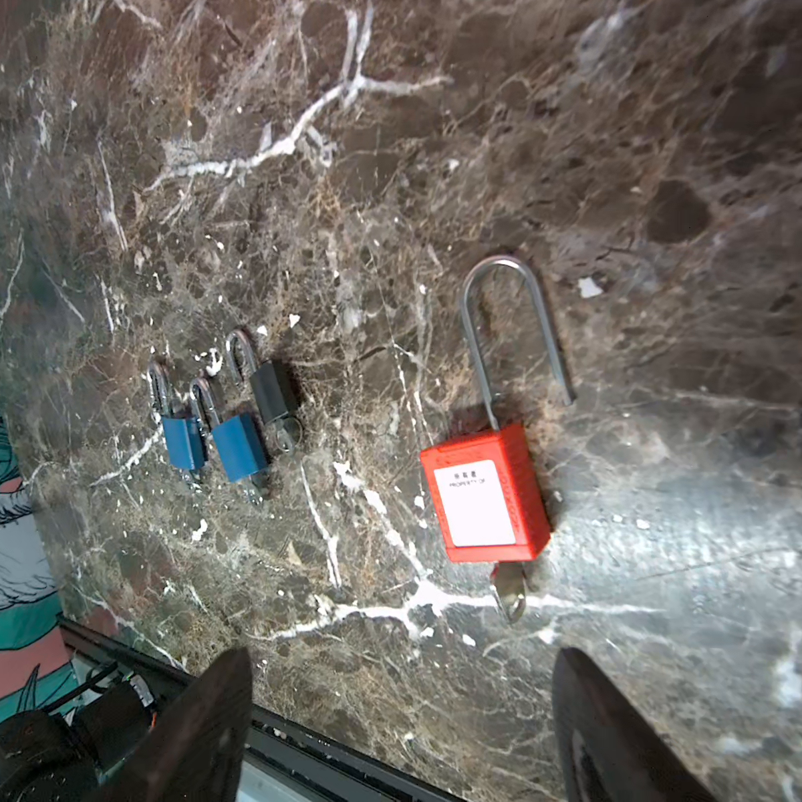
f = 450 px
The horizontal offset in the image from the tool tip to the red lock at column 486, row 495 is 3.5 centimetres right.
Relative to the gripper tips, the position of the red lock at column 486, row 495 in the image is higher.
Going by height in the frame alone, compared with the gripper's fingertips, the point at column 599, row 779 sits lower.
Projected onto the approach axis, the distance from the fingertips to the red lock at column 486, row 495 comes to 7.7 centimetres.
